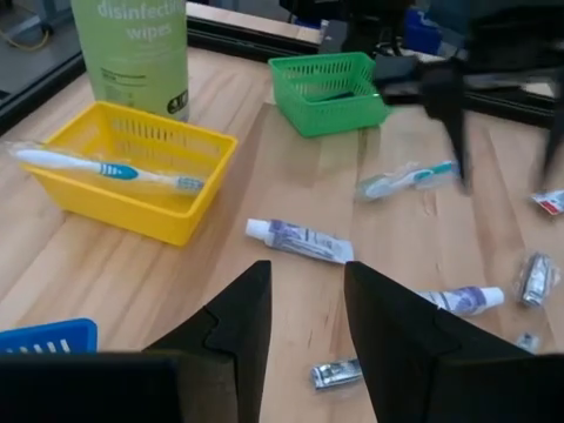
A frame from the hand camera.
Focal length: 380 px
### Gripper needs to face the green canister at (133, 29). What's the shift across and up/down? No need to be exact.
left by 0.14 meters and up by 0.10 meters

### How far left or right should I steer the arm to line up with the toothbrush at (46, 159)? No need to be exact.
left by 0.20 meters

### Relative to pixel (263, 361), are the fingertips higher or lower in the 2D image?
higher

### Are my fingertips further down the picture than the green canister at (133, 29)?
yes

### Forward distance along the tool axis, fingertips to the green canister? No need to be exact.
0.29 meters

